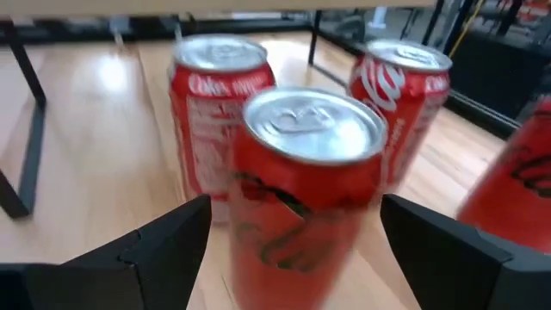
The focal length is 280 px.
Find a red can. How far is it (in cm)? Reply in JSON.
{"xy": [220, 71], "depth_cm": 14.2}
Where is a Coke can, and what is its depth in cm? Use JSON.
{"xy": [505, 207], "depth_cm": 18.2}
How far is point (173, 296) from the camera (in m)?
0.076
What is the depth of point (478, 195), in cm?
20.3
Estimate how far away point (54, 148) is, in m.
0.267
